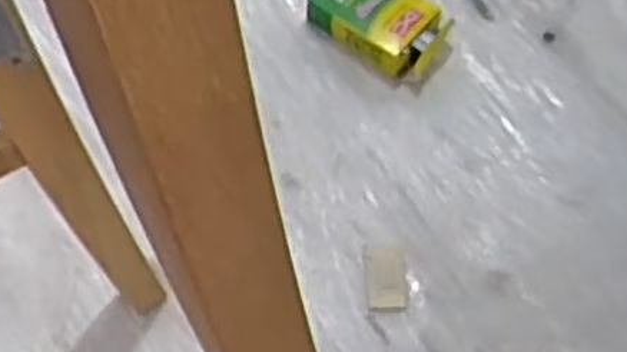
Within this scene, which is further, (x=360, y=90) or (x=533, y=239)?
(x=360, y=90)

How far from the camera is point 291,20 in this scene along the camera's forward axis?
106.3 cm

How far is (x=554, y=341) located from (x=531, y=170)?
17.4cm

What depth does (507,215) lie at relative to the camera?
930mm

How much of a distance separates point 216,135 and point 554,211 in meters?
0.65

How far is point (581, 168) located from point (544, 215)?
2.71 inches

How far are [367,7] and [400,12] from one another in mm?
33

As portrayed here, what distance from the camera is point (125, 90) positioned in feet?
0.99

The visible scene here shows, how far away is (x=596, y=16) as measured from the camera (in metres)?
1.09

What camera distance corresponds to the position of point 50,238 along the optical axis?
883 millimetres

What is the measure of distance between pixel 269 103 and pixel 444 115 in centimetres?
17.2

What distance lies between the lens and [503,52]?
3.408 feet

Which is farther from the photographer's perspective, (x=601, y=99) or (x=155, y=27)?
(x=601, y=99)

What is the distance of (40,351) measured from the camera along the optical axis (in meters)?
0.84

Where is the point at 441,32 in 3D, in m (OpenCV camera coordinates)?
(0.127, -0.142, 1.032)

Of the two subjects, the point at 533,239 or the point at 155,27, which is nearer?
the point at 155,27

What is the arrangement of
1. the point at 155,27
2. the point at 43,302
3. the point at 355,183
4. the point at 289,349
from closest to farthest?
1. the point at 155,27
2. the point at 289,349
3. the point at 43,302
4. the point at 355,183

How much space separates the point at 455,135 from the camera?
989mm

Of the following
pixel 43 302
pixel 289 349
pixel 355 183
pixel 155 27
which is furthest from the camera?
pixel 355 183

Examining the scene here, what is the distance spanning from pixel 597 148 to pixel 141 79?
2.455 ft

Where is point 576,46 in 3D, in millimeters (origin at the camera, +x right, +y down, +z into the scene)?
(271, -133, 1083)

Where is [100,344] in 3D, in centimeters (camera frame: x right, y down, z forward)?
(-17.9, 14.2, 84.5)

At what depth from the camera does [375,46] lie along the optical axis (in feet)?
3.35
